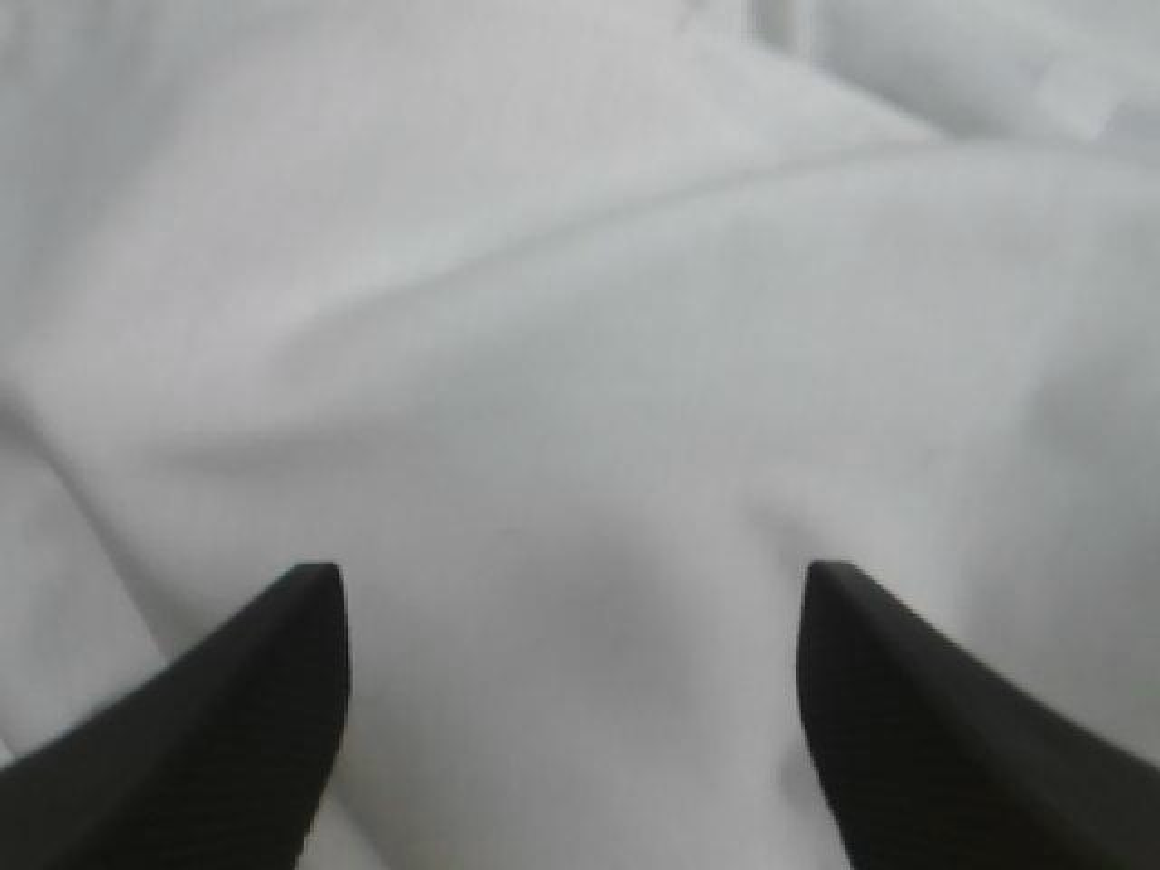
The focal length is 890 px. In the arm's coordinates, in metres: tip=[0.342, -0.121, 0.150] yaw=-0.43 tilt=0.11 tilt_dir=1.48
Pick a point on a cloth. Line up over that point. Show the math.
Cloth: at (566, 318)
Going straight down, the gripper lands at: (588, 505)
Offset right in the image ≈ -0.003 m
Offset up in the image ≈ 0.032 m
Image right, in the arm's axes = (cos(yaw), sin(yaw)) = (cos(-0.43), sin(-0.43)) = (0.909, -0.417)
Image up, in the arm's axes = (-sin(yaw), cos(yaw)) = (0.417, 0.909)
Move = offset right * image right + offset up * image up = -0.003 * (0.909, -0.417) + 0.032 * (0.417, 0.909) = (0.011, 0.030) m
New position = tip + move = (0.342, -0.121) + (0.011, 0.030) = (0.353, -0.091) m
Length of the move = sqrt(0.011^2 + 0.030^2) = 0.032 m
Lined up before moving (within 0.02 m)? 0.032 >= 0.02, so no
